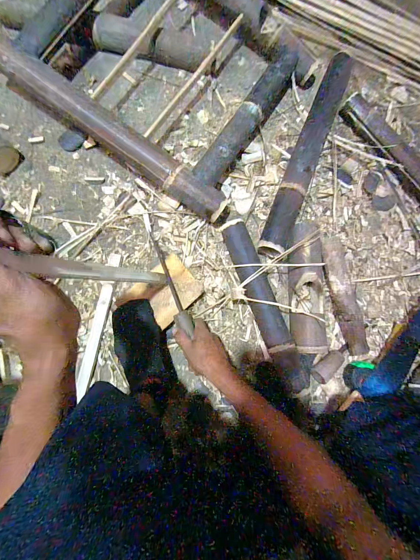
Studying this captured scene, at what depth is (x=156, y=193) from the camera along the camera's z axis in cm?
61.6

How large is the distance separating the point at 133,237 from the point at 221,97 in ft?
1.409

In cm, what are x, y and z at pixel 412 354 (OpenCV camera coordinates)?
(50.8, 18.6, 64.5)

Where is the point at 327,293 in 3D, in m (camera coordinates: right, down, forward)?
(0.296, 0.035, 0.647)

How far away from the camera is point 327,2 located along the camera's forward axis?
0.724m

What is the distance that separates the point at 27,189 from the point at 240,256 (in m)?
0.503

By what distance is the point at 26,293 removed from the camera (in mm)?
203

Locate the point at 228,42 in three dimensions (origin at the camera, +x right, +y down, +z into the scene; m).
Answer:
(0.049, -0.618, 0.672)

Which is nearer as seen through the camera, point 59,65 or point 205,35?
point 59,65

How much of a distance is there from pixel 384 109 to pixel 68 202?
2.801 ft

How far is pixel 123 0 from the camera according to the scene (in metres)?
0.585

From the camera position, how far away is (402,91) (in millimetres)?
741

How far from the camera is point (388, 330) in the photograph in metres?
0.664

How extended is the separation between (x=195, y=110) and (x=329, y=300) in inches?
23.10

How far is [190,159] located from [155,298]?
358 millimetres

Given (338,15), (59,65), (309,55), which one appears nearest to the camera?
(59,65)

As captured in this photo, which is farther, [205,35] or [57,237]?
[205,35]

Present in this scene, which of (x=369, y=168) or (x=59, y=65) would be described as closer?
(x=59, y=65)

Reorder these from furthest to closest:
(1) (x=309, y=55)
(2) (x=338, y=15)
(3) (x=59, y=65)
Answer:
(2) (x=338, y=15)
(1) (x=309, y=55)
(3) (x=59, y=65)

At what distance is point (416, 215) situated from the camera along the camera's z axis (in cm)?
69.7

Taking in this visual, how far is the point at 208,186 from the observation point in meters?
0.567

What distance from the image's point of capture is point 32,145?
58.7cm

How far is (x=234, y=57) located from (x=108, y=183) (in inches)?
18.67
